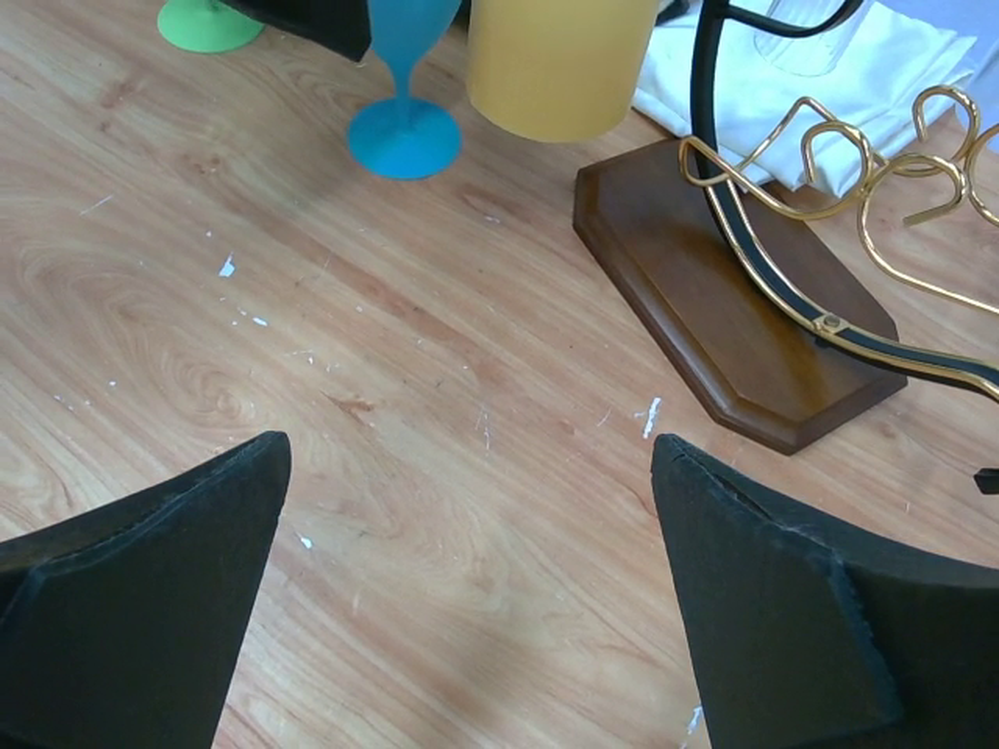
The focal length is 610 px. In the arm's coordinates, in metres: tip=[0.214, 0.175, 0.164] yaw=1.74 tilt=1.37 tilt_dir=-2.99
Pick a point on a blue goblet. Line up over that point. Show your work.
Blue goblet: at (403, 136)
Where the gripper would land: (450, 569)
Gap right in the image ≈ -0.041 m
Gap up in the image ≈ 0.274 m
Image right, in the arm's axes = (cos(yaw), sin(yaw)) = (cos(1.74), sin(1.74)) = (-0.168, 0.986)
Image up, in the arm's axes = (-sin(yaw), cos(yaw)) = (-0.986, -0.168)
Move = gap right × image right + gap up × image up = -0.041 × (-0.168, 0.986) + 0.274 × (-0.986, -0.168) = (-0.263, -0.086) m
New position = tip + move = (0.214, 0.175) + (-0.263, -0.086) = (-0.049, 0.089) m
Distance to move = √((-0.263)² + (-0.086)²) = 0.277 m
Lined up before moving (within 0.02 m)? 0.277 ≥ 0.02, so no
